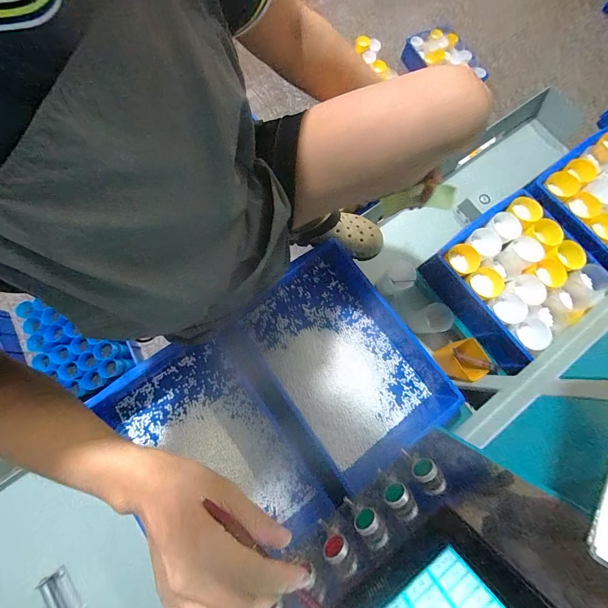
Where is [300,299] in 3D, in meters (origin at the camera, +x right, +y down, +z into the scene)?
(-0.011, -0.011, 0.687)

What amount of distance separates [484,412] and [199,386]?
0.590 meters

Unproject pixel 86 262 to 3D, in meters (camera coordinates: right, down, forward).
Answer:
(-0.146, -0.028, 0.192)

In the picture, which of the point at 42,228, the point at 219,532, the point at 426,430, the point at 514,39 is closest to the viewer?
the point at 42,228

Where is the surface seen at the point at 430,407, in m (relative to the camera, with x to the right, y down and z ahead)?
(0.258, 0.212, 0.655)

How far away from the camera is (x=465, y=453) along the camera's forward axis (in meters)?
0.381

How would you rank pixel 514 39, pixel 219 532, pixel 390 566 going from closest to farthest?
pixel 219 532 → pixel 390 566 → pixel 514 39

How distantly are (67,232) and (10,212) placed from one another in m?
0.028

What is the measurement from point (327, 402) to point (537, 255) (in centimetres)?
51.5

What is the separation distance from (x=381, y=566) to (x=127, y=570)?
0.614 m

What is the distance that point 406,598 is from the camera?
10.93 inches

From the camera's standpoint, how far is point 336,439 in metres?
0.625

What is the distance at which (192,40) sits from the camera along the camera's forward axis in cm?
19.4

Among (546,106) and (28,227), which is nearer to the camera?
(28,227)

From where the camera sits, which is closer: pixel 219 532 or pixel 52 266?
pixel 52 266

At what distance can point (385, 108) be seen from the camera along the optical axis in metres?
0.343

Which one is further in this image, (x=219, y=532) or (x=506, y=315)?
(x=506, y=315)

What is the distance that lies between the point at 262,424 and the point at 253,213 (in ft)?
1.413

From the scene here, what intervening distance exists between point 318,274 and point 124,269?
50.8cm

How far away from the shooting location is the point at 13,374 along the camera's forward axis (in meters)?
0.272

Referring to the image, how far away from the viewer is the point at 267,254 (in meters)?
0.388

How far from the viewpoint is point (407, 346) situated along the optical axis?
2.234 feet

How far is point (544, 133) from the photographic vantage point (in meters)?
0.920
